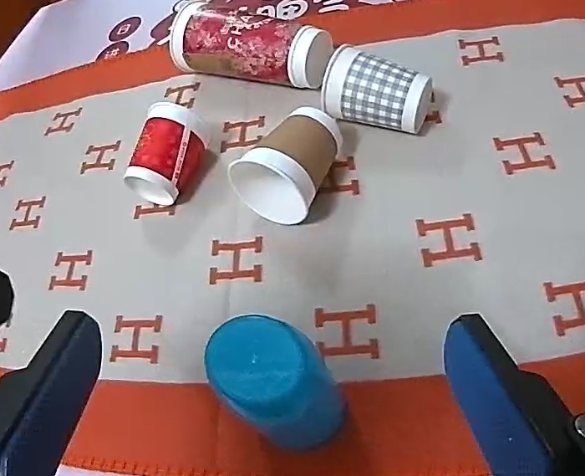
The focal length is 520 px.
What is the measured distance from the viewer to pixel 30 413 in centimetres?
8.8

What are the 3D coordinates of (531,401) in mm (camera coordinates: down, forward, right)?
(34, 93, 49)

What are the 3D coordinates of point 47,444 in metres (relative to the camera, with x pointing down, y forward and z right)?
(0.044, 0.092, -0.050)

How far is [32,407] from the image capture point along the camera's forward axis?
0.293ft

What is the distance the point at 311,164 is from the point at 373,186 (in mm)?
67

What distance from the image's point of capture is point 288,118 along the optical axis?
17.40 inches

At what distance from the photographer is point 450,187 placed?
42.9 cm

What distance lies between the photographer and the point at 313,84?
20.58 inches

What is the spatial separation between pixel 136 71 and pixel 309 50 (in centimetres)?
28.5

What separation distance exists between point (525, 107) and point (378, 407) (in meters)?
0.32

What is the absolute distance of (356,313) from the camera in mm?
389

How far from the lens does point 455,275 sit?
0.38m

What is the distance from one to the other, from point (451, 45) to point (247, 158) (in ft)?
0.94

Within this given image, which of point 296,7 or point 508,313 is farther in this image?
point 296,7

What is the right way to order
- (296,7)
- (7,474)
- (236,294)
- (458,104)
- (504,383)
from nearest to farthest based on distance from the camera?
(7,474) → (504,383) → (236,294) → (458,104) → (296,7)

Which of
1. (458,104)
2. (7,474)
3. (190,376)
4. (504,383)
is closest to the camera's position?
(7,474)

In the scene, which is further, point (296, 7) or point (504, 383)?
point (296, 7)

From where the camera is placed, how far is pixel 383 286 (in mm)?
395

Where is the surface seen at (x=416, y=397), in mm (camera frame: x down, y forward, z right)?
(112, 341, 87)

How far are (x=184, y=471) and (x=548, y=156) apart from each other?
400 mm

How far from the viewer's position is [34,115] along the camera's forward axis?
2.188ft

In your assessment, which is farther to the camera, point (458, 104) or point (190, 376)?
point (458, 104)

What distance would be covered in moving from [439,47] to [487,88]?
0.285 ft
